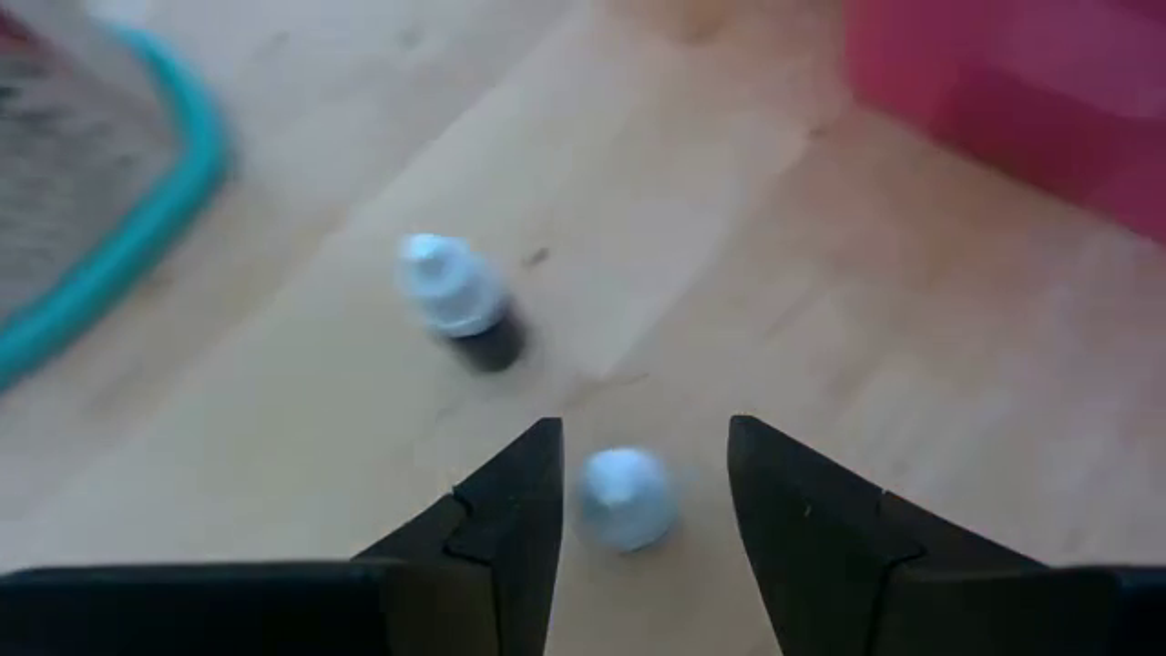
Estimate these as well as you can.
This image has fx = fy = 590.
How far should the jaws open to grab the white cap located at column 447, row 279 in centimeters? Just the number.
1.6
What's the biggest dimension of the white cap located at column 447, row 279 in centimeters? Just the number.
2.6
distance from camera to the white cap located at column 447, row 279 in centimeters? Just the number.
12.2
